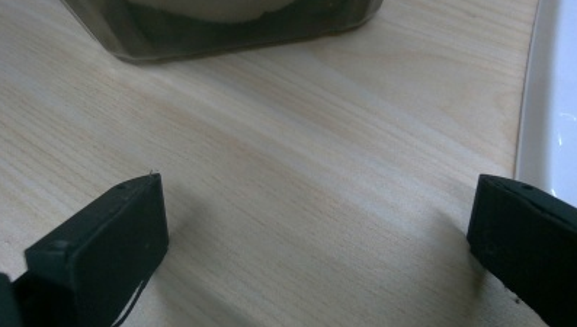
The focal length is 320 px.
<question>Give me the depth of the white lid at (561, 114). Give it in meters.</question>
<answer>approximately 0.111 metres</answer>
<question>Looking at this photo, what's the depth of point (297, 154)? Give it in meters.</question>
<answer>approximately 0.111 metres</answer>
<question>What is the depth value of point (452, 85)? Give it in meters.</question>
<answer>approximately 0.125 metres</answer>
<question>Tell me how far into the scene point (404, 138) sits, measured from the camera. Give it in meters.</question>
<answer>approximately 0.113 metres</answer>
<question>How distant is point (297, 154) from the white lid at (561, 114)? Give it in meters.</question>
<answer>approximately 0.095 metres</answer>
<question>what depth is point (388, 143) at
Give it in meters.</question>
<answer>approximately 0.113 metres</answer>
<question>How far does point (212, 105) lie from the point of view of this shot? Give it in meters.</question>
<answer>approximately 0.120 metres</answer>
<question>What's the depth to point (438, 132)? Give it in meters.</question>
<answer>approximately 0.115 metres</answer>
